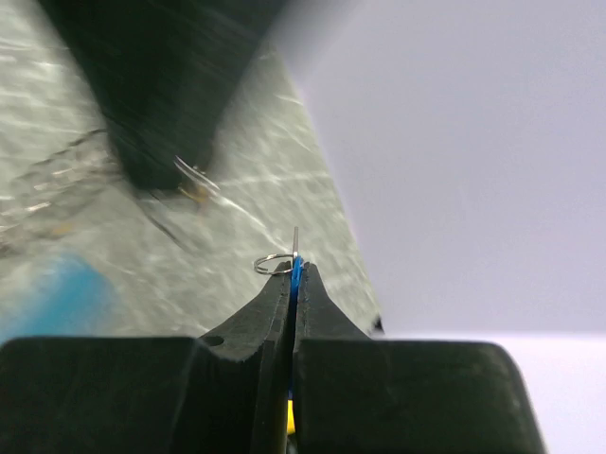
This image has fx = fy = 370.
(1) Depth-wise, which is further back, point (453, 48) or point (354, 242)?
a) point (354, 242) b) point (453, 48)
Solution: a
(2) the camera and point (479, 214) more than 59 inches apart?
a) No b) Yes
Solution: a
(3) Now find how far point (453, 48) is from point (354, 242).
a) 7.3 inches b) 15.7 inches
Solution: b
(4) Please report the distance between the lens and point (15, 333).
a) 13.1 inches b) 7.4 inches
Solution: a
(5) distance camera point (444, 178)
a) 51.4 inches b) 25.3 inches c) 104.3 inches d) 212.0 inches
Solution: b
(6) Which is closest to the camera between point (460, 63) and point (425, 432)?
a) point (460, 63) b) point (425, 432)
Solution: b
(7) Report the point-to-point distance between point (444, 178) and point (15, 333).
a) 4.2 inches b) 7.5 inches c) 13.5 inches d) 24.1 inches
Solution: d
